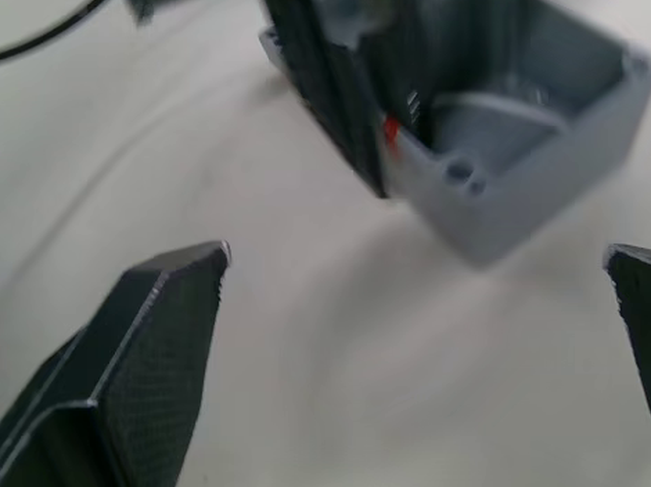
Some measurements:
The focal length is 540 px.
Check whether pixel (364, 209) lies at a greater depth than pixel (421, 439). Write 1 for yes and 0 for no. 1
I want to know how far pixel (222, 143) is from the camera. Answer in centimetres. 22.7
Can you see whether pixel (572, 170) or pixel (369, 296) is farther from the camera? pixel (369, 296)
What's the distance from my viewpoint to pixel (430, 282)? Answer in centimetres. 17.3
the depth at pixel (614, 172)? Answer in centimetres. 17.4
Distance of pixel (430, 282) relative to pixel (421, 439)? Answer in centimetres. 4.8
